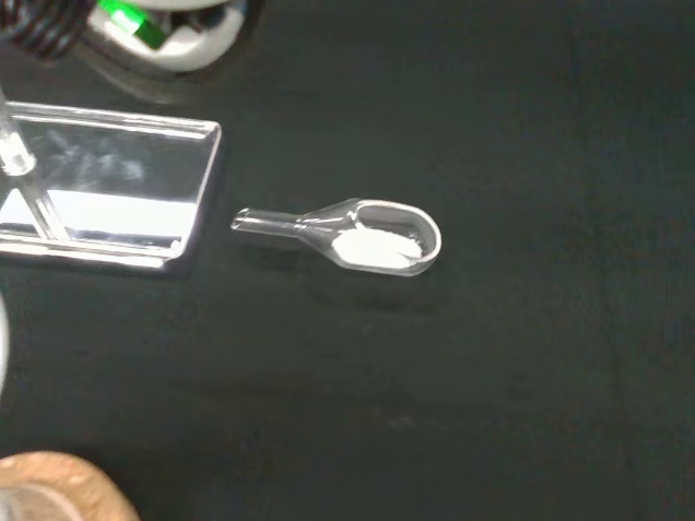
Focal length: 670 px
- Say the depth of point (286, 371). Roughly is fine.
- 31 cm
- What distance separates point (395, 470) from point (86, 191)? Roughly is fine.
- 22 cm
- Estimate how far from the lens point (639, 210) is. Roughly is fine.
- 37 cm
- From where the camera is, is point (86, 191) the more distant one compared to point (131, 356)?
- yes
